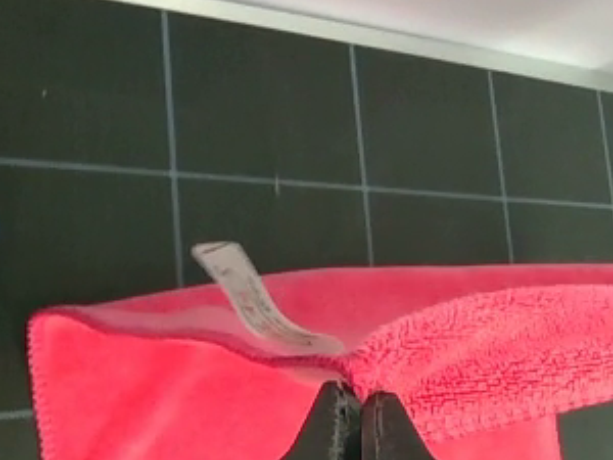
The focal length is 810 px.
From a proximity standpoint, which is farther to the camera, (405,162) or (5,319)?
(405,162)

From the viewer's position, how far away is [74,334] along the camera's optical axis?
35.4cm

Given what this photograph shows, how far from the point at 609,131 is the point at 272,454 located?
1.134 ft

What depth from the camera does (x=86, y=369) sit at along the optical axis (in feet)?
1.158

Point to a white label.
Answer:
(246, 301)

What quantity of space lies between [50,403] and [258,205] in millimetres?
139

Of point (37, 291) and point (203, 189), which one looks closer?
point (37, 291)

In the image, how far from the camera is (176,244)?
0.388 metres

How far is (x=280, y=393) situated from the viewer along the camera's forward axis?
39.4 centimetres

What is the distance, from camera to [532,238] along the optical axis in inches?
19.81

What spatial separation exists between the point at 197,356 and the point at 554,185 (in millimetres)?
275

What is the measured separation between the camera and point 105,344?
360 mm

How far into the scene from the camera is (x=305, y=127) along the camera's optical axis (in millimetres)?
439

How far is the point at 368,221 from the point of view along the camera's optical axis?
44.5cm

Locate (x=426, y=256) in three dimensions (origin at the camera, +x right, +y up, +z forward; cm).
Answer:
(6.9, -1.6, 45.8)

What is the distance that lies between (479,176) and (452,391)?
35.0 centimetres

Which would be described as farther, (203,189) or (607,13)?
(607,13)

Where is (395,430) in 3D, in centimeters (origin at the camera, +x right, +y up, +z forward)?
(1.3, -2.9, 11.5)
